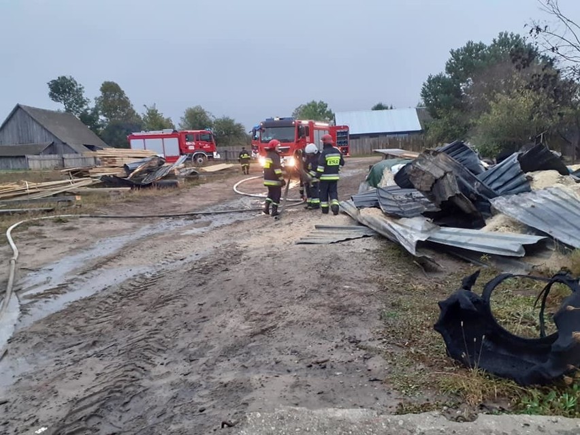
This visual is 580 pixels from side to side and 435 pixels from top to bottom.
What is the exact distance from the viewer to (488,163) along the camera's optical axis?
13.1 meters

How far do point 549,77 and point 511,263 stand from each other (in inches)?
206

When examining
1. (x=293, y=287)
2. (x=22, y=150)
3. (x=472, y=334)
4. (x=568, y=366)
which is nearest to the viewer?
(x=568, y=366)

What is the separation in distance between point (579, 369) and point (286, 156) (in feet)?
54.3

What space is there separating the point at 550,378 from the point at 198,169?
869 inches

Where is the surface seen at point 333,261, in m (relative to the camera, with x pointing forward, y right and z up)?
(6.03, 0.58, -0.58)

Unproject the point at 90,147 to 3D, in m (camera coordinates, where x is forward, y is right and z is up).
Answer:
(47.22, -20.89, 7.33)

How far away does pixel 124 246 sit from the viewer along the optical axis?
875 centimetres

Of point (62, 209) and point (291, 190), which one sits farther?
point (291, 190)

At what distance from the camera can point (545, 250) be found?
18.4 feet

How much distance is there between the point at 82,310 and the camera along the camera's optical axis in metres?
5.68

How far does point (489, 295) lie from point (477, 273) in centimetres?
27

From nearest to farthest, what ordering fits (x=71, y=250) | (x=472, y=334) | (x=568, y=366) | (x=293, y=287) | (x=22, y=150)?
(x=568, y=366) < (x=472, y=334) < (x=293, y=287) < (x=71, y=250) < (x=22, y=150)

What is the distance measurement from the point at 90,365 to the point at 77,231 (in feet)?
21.7

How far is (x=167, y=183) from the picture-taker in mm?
17641

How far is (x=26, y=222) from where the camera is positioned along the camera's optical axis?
10.4 m

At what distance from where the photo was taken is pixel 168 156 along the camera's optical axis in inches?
1246

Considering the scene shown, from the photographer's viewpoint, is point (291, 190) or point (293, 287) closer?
point (293, 287)

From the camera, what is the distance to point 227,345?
4.04 metres

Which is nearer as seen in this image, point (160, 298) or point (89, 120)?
point (160, 298)

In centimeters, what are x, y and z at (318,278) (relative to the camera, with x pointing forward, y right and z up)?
(534, 34, -72)

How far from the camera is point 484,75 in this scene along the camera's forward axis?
36000 millimetres

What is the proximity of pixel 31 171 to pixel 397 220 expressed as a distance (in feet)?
103
